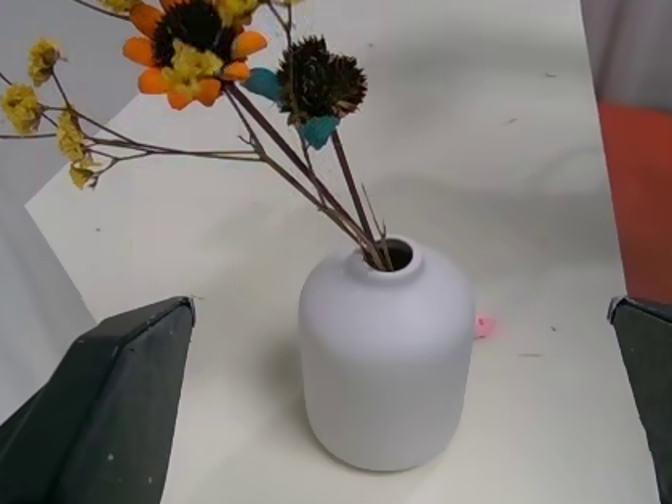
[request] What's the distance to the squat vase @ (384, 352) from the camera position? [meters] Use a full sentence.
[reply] The distance from the camera to the squat vase @ (384, 352) is 0.223 m.
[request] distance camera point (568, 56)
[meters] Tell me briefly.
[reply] Judging by eye, point (568, 56) is 0.588 m from the camera.
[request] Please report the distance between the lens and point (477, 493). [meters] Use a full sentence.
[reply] From where the picture was taken, point (477, 493) is about 0.256 m away.
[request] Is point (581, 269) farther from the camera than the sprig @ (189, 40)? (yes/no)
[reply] yes
